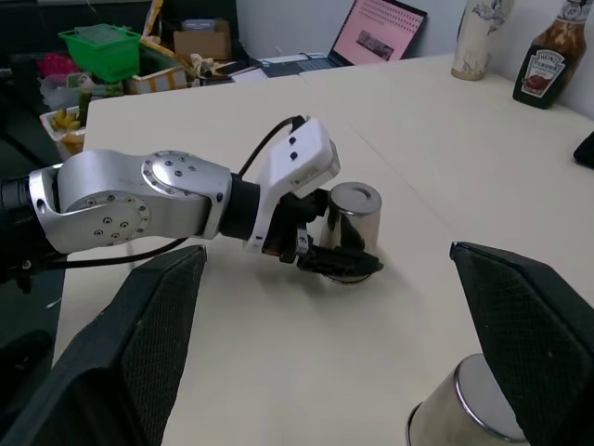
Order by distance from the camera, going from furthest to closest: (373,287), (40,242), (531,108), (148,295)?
(531,108), (373,287), (40,242), (148,295)

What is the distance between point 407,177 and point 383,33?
2.535 feet

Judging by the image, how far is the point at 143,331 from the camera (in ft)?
0.207

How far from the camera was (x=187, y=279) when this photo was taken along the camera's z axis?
0.286 ft

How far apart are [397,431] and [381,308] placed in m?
0.098

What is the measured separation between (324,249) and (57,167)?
0.665 ft

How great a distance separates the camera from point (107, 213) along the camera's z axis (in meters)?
0.233

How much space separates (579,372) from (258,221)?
0.231m

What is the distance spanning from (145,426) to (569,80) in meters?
0.770

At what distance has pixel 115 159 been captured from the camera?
245mm

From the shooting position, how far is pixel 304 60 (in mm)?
1150

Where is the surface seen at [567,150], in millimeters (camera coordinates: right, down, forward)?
(402, -105, 525)

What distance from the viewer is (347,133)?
53.8cm

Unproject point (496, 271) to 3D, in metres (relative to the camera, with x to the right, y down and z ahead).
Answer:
(0.046, 0.011, 0.082)

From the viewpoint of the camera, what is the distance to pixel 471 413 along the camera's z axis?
0.176 m

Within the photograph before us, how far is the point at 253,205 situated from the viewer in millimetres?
278

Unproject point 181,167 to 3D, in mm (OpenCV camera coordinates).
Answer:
(-79, -39, 263)

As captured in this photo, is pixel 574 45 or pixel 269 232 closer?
pixel 269 232

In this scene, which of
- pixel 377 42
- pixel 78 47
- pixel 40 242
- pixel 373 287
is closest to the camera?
pixel 40 242

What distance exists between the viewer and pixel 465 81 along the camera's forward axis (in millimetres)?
702

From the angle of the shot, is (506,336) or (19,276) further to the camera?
(19,276)

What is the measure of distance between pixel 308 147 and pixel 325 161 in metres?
0.016

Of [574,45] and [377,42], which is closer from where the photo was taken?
[574,45]
